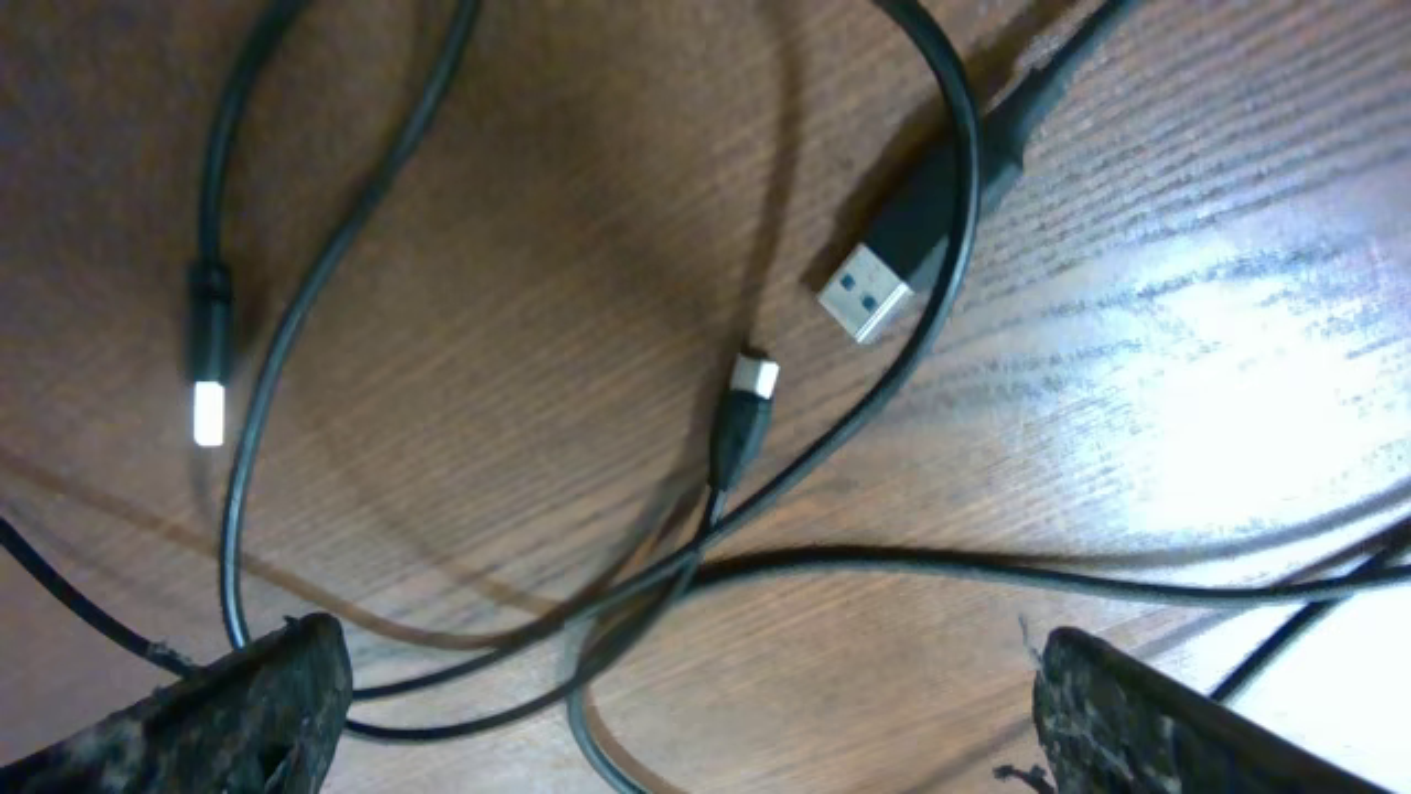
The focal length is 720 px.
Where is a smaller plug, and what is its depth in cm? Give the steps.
Location: (746, 400)
Opposite edges: (718, 488), (762, 356)
Span in pixels = sqrt((762 - 718)^2 + (488 - 356)^2) = 139 px
True span: about 2.9 cm
Depth = focal length * true span / span in pixels = 720 * 2.9 / 139 = 15.0 cm
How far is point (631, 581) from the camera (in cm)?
16.5
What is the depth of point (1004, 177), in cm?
11.3
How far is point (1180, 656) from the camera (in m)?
0.167
